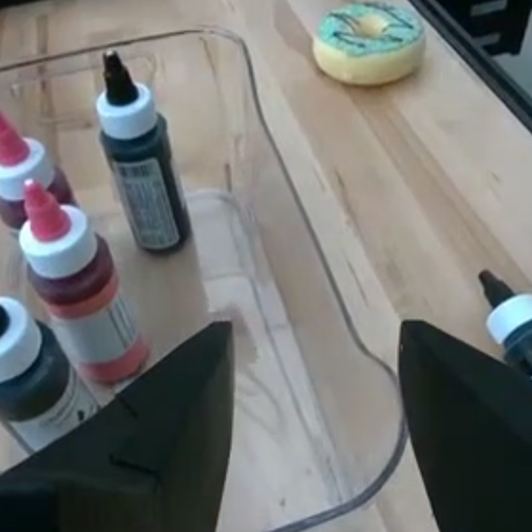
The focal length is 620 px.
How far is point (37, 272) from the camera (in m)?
0.244
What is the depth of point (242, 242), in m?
0.361
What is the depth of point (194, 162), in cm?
41.2
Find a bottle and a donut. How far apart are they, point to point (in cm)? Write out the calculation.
Bottle: at (135, 143), depth ~ 30.2 cm
Donut: at (367, 48), depth ~ 43.5 cm
Difference across the image ~ 16.1 cm
Depth difference = 43.5 - 30.2 = 13.3 cm
Total distance = sqrt(difference across the image**2 + depth difference**2) = sqrt(16.1**2 + 13.3**2) = 20.9 cm
